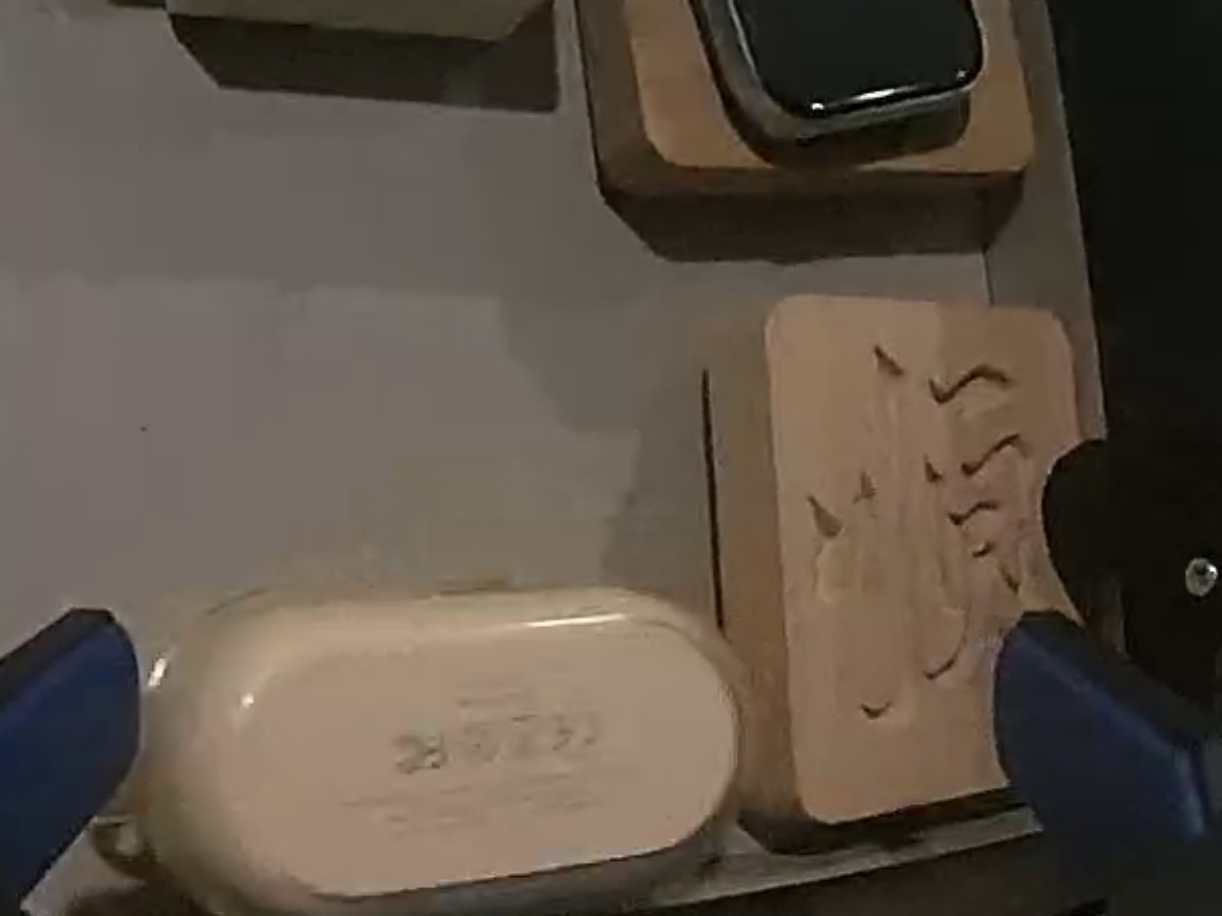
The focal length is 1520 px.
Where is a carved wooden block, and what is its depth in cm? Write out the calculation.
Position in the image: (890, 446)
Edge pixels: (885, 300), (915, 808)
Span in pixels = sqrt((915 - 885)**2 + (808 - 300)**2) = 509 px
True span ~ 7.5 cm
Depth = focal length * true span / span in pixels = 1520 * 7.5 / 509 = 22.4 cm
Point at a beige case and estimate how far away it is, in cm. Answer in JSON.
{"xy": [349, 767], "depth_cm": 15.8}
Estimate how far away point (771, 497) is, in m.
0.21
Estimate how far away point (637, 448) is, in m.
0.22
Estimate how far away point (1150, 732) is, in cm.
10.5
